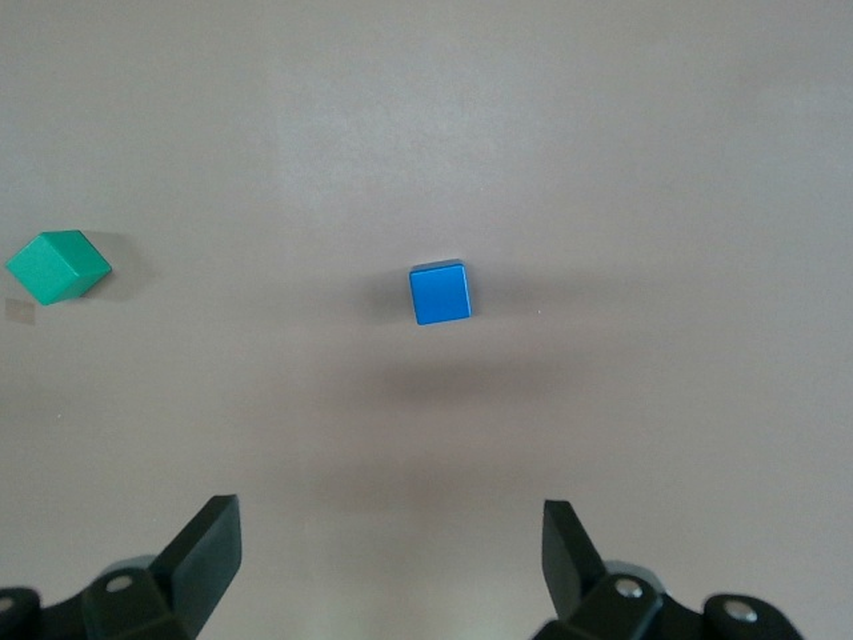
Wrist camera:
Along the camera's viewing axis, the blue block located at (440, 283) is 46cm out.
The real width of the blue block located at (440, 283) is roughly 5cm.
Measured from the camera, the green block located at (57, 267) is 46cm away.
